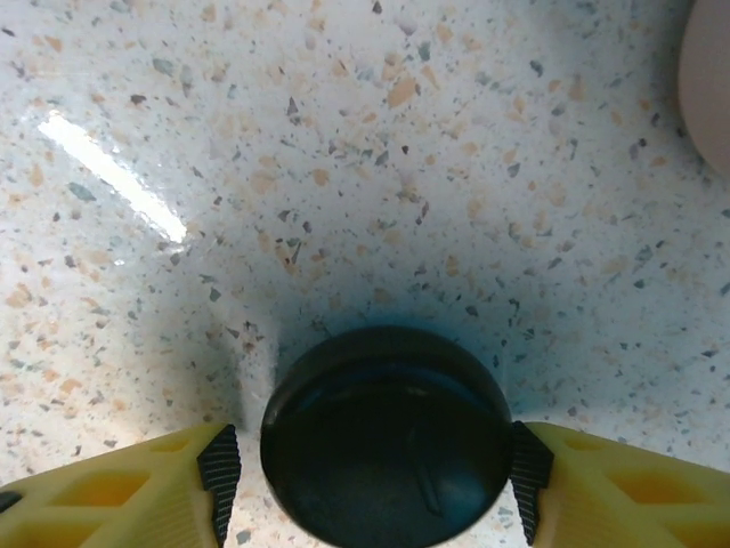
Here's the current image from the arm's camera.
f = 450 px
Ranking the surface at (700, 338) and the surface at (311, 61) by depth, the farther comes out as the surface at (700, 338).
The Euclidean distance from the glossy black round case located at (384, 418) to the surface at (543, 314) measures 4.0 centimeters.
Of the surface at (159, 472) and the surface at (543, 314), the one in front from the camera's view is the surface at (159, 472).
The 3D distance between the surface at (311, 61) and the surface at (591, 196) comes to 5.6 centimeters.
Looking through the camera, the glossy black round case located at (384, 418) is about 7.7 centimeters away.
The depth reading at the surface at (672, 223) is 8.6 centimeters.
